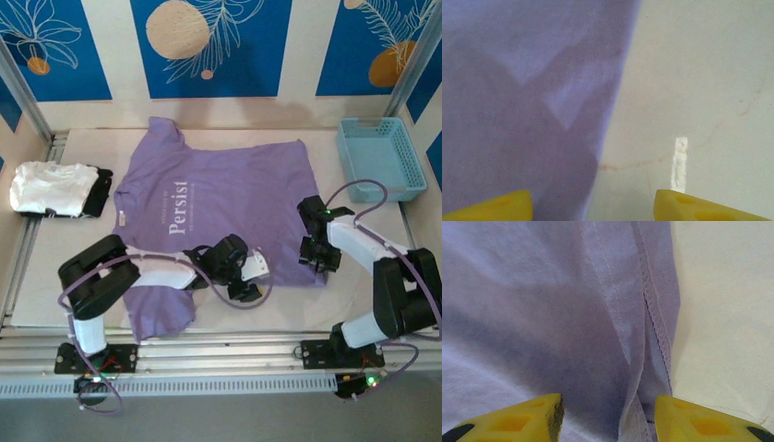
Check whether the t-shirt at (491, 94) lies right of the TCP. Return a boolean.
false
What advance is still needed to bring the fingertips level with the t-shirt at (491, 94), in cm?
4.5 cm or so.
